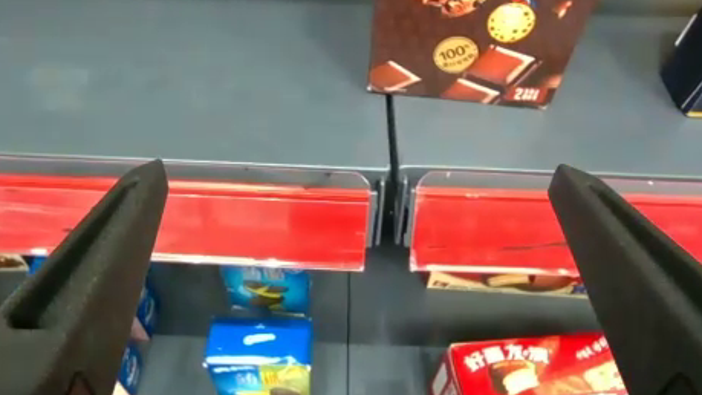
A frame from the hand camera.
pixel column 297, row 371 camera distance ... 45.9 centimeters
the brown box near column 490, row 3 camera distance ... 20.8 centimeters
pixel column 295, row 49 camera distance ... 27.4 centimeters
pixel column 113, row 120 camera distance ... 23.4 centimeters
